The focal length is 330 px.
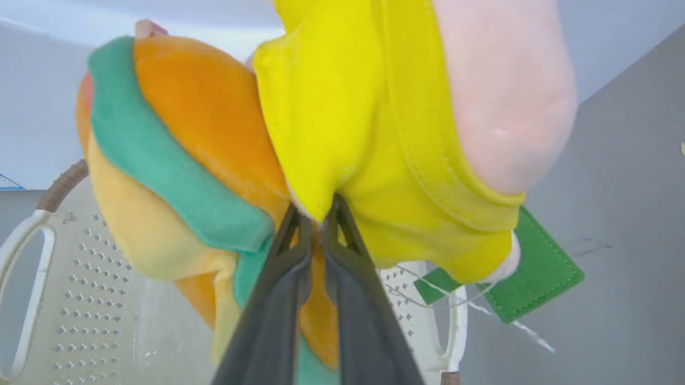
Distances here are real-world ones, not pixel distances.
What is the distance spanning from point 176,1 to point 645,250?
670 millimetres

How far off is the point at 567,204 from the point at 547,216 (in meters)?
0.05

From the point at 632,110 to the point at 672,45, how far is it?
0.725 ft

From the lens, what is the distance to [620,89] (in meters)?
0.61

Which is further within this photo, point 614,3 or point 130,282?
point 130,282

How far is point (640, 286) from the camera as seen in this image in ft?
1.58

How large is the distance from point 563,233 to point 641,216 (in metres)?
0.16

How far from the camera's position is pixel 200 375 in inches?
12.61

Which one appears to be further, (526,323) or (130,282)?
(526,323)

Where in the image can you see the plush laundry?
[330,119]

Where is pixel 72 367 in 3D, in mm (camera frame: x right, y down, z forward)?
(-208, 135, 239)

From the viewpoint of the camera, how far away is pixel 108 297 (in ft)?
0.98

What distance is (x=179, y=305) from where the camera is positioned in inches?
13.56

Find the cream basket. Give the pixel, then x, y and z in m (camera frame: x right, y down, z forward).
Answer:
[97,330], at (-0.217, 0.122, 0.280)

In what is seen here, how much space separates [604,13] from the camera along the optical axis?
21.3 centimetres

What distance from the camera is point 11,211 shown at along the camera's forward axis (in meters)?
0.36

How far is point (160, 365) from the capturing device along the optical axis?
31.9 centimetres

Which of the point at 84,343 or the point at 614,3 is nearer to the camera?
the point at 614,3

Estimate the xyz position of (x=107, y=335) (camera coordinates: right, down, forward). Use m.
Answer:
(-0.217, 0.132, 0.293)
